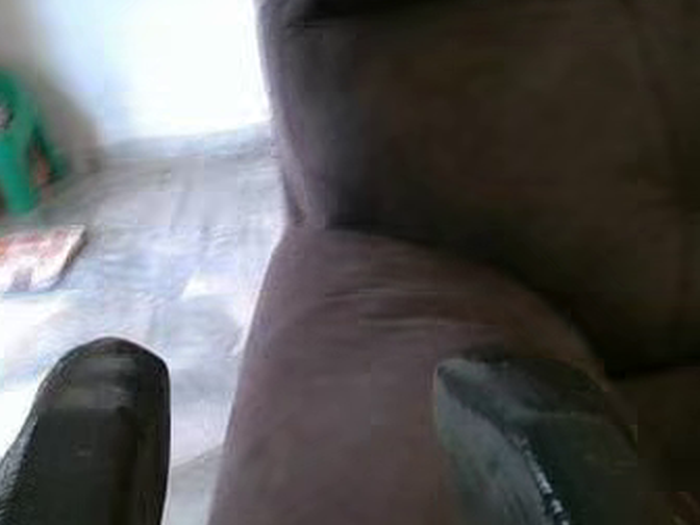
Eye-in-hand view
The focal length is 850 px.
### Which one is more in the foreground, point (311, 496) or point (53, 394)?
point (53, 394)

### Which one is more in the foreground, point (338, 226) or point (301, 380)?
point (301, 380)

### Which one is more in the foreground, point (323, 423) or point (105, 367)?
point (105, 367)

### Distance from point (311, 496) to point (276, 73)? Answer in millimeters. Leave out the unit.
459

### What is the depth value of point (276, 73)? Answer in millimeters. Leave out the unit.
780

